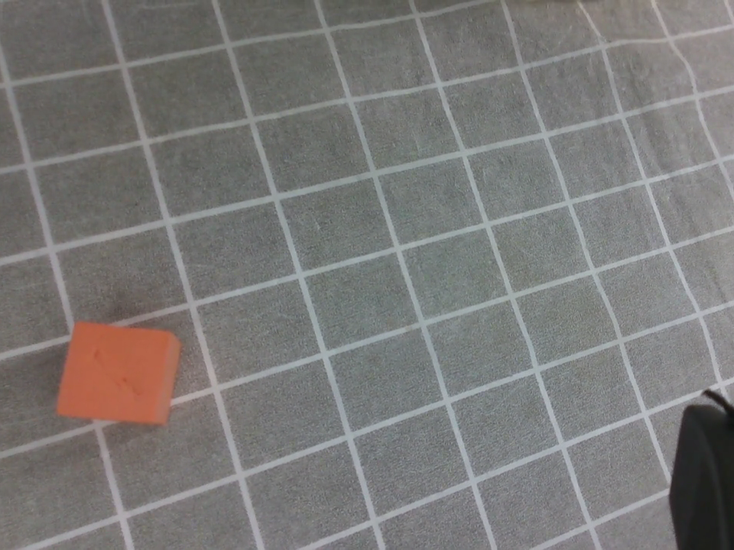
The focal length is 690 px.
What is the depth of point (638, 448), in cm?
36.0
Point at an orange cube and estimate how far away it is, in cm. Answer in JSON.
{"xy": [122, 360], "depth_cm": 26.8}
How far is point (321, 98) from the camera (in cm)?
34.9
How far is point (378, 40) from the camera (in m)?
0.366
